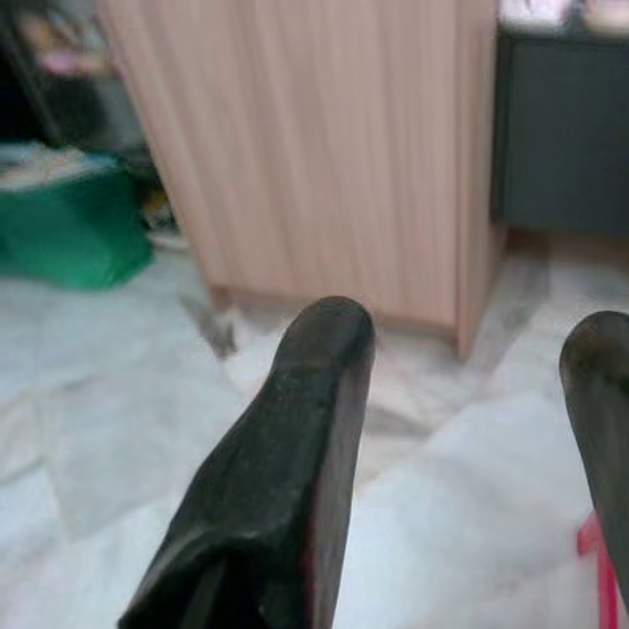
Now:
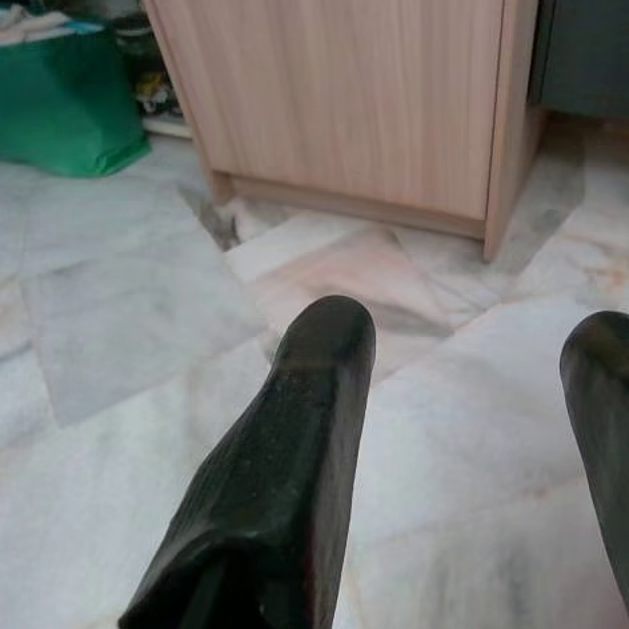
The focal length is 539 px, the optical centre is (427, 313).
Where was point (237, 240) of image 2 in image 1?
[234, 348]
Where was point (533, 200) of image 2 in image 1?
[504, 298]
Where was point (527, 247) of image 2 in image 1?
[498, 345]
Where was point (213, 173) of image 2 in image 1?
[212, 288]
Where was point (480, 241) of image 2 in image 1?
[454, 340]
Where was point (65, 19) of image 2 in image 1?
[82, 154]
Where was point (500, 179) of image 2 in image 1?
[468, 292]
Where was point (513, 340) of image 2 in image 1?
[487, 438]
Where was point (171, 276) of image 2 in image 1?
[173, 387]
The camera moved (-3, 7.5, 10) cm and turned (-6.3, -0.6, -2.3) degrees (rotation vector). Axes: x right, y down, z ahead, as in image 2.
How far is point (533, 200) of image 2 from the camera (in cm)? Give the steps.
In image 1: (504, 298)
Lens distortion: small
Corrected for the turn = (504, 298) rotated by (6.3, 0.6, 2.3) degrees = (512, 241)
Parallax in y = 241 - 200 = 41 px
Pixels from centre = 241 - 313 = -72 px
Depth = (focal length · move down - pixels from centre · move ahead) / parallax = (539 · 7.5 - (-72) · 10) / 41 = (4042.5 - (-720)) / 41 = 4762.5 / 41 = 116.2 cm
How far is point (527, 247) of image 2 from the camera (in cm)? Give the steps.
In image 1: (498, 345)
Lens distortion: small
Corrected for the turn = (498, 345) rotated by (6.3, 0.6, 2.3) degrees = (504, 289)
Parallax in y = 289 - 247 = 42 px
Pixels from centre = 289 - 313 = -24 px
Depth = (focal length · move down - pixels from centre · move ahead) / parallax = (539 · 7.5 - (-24) · 10) / 42 = (4042.5 - (-240)) / 42 = 4282.5 / 42 = 102.0 cm
